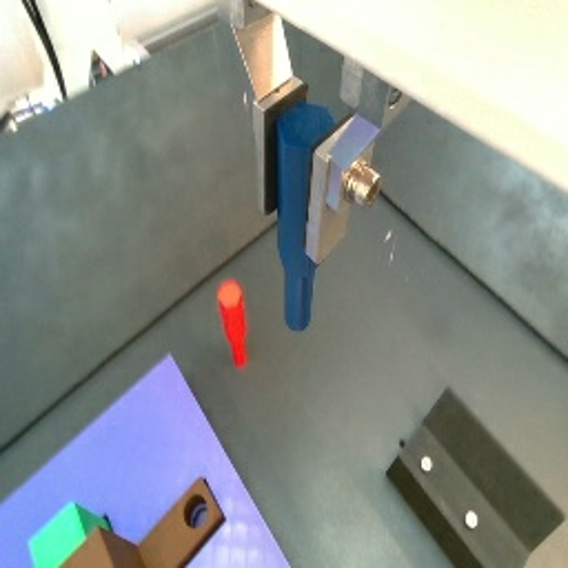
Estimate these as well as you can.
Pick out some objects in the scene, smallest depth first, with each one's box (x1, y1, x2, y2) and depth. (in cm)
1. green block: [29, 501, 111, 568], 23.2 cm
2. brown block with hole: [140, 479, 224, 568], 29.6 cm
3. purple board: [0, 357, 288, 568], 30.9 cm
4. red plastic peg: [217, 280, 248, 368], 32.5 cm
5. black metal bracket: [386, 390, 568, 568], 33.0 cm

